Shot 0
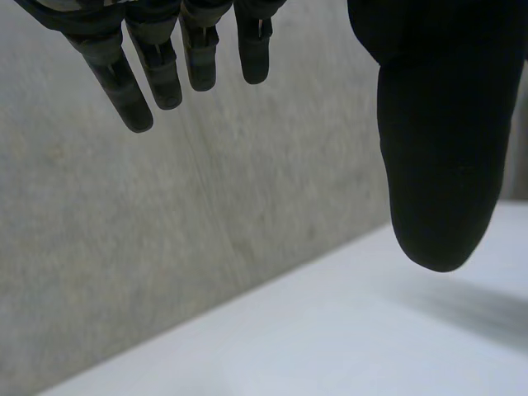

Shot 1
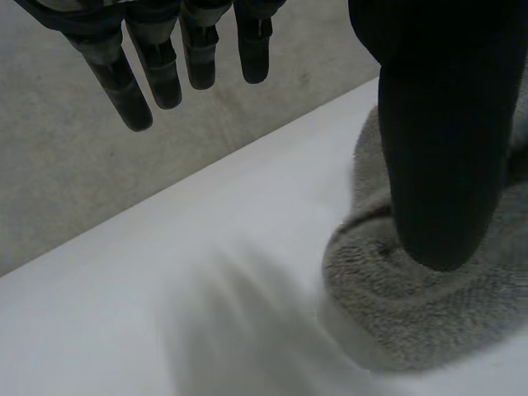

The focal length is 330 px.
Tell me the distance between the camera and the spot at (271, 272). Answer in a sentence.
The spot at (271, 272) has a depth from the camera of 32.2 centimeters.
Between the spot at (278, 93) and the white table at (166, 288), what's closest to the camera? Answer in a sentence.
In the depth comparison of the spot at (278, 93) and the white table at (166, 288), the closer one is the white table at (166, 288).
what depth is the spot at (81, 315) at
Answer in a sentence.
The camera sees the spot at (81, 315) at a depth of 36.6 centimeters.
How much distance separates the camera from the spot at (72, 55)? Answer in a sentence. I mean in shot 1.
The spot at (72, 55) appears at a camera distance of 52.0 centimeters.
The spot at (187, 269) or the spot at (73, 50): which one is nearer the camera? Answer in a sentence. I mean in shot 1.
Checking the spot at (187, 269) against the spot at (73, 50), the one with less depth is the spot at (187, 269).
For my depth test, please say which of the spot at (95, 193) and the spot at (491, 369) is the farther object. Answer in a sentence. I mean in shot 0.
Out of the spot at (95, 193) and the spot at (491, 369), the one further from the camera is the spot at (95, 193).
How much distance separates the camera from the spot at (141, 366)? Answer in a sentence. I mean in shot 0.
From where the picture was taken, the spot at (141, 366) is about 59.1 centimeters away.
